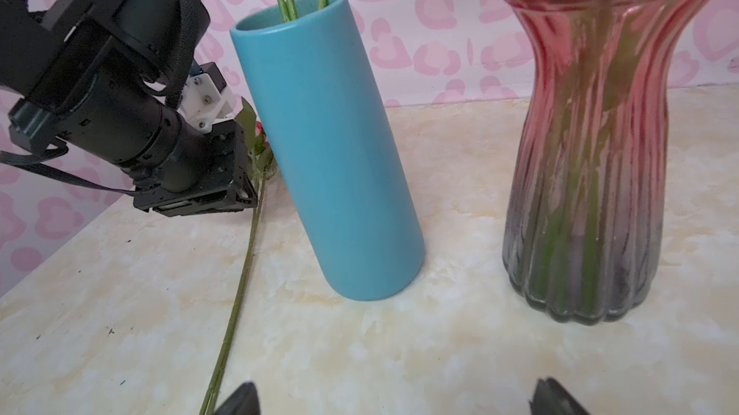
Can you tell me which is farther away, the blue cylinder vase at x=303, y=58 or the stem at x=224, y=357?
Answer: the stem
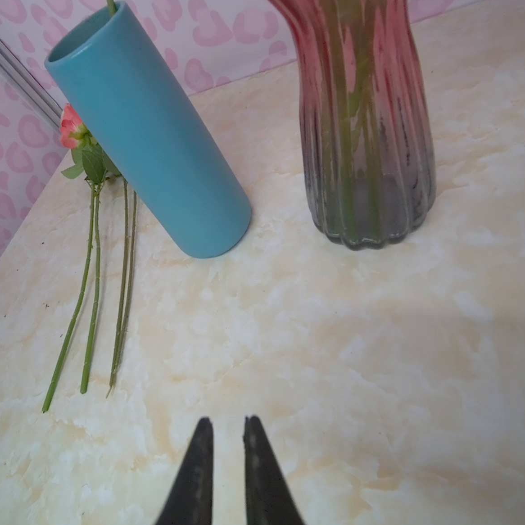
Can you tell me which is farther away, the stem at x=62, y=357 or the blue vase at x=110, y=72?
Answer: the stem
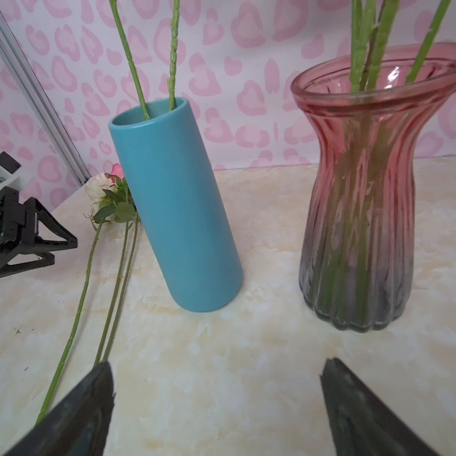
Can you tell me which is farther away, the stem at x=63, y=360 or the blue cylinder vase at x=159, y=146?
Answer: the stem
